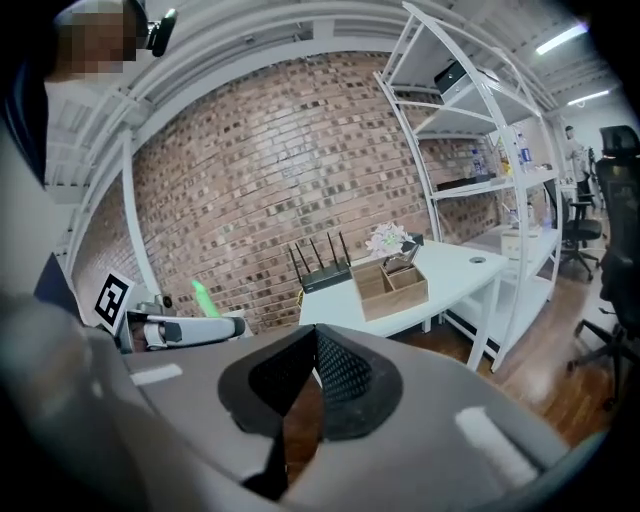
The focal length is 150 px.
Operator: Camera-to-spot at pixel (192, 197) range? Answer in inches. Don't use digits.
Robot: thirty-two inches
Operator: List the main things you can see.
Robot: Table, router, wooden organizer, flowers, shelves, office chairs, brick wall
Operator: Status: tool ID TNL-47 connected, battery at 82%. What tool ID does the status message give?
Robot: TNL-47
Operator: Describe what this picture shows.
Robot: A wide-angle view past a gripper shows an office space with a brick wall, a white table holding a router and a wooden organizer, a white shelving unit and black office chairs.
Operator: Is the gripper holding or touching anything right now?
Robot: No, the gripper's jaws look empty.
